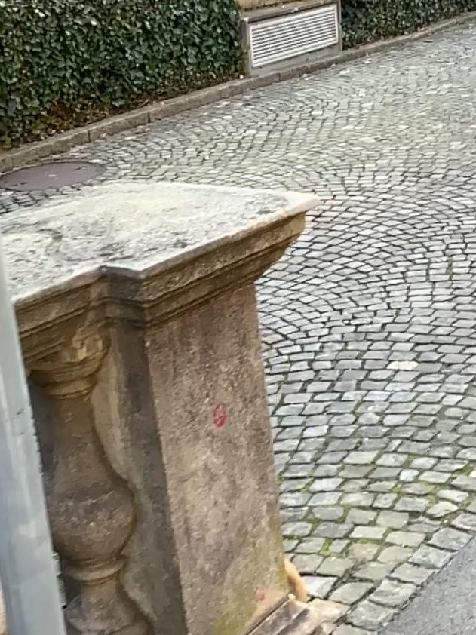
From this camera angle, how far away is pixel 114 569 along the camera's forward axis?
7.23ft

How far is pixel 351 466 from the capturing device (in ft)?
12.0

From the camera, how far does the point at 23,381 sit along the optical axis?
210 centimetres

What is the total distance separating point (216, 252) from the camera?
81.6 inches

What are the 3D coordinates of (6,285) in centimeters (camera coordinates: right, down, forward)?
(-34, -5, 180)

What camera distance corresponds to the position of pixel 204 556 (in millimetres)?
2337

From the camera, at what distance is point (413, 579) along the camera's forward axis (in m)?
2.99

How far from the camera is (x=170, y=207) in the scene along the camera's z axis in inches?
84.5

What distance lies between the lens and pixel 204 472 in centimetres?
229

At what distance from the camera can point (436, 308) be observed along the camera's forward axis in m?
4.92
